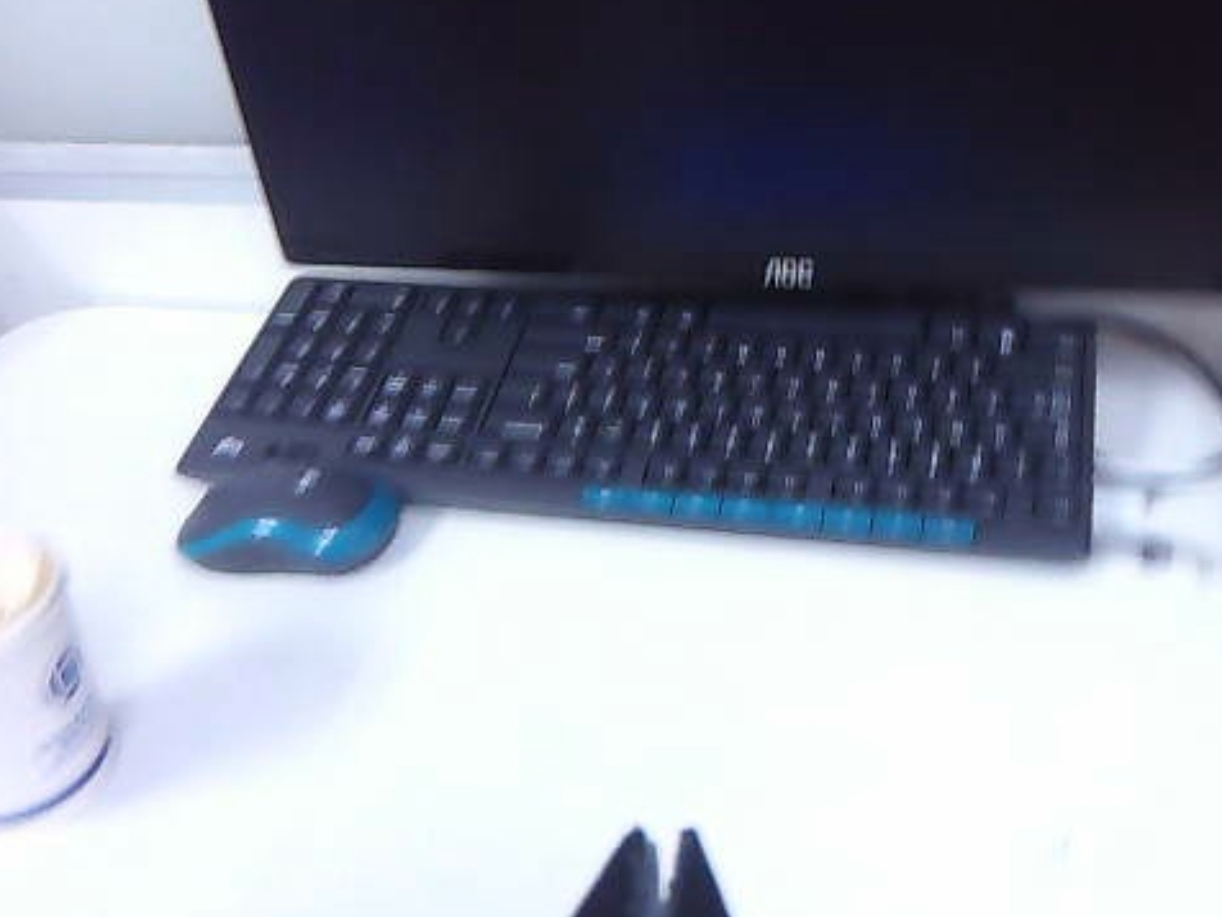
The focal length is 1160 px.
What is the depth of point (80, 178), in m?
0.73
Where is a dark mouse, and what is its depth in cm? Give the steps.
Position in the image: (322, 522)
Edges: (188, 518), (396, 518)
Span in the image = 396 - 188 = 208 px
Real span ≈ 9.3 cm
Depth = focal length · real span / span in the image = 1160 · 9.3 / 208 = 51.9 cm
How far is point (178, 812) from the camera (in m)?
0.42
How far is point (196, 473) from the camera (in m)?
0.59
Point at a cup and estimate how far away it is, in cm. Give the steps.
Position in the image: (26, 723)
Edges: (26, 538), (26, 815)
Span in the image = 815 - 538 = 277 px
Real span ≈ 9.6 cm
Depth = focal length · real span / span in the image = 1160 · 9.6 / 277 = 40.2 cm
